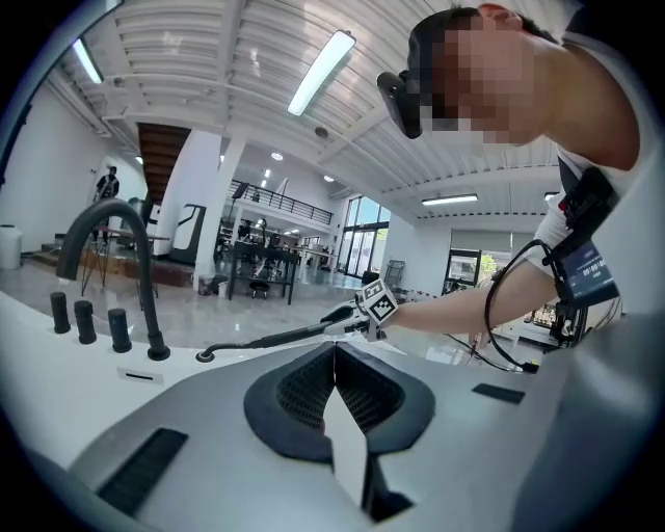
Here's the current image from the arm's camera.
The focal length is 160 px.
(1) Can you tell me which is farther away, the spot at x=395, y=204 or the spot at x=351, y=118?
Solution: the spot at x=395, y=204
(2) Of the spot at x=470, y=276 and the spot at x=355, y=132, which is a longer way from the camera?
Solution: the spot at x=470, y=276
(3) What's the range from the camera to the spot at x=202, y=158, in m?
Solution: 2.36 metres
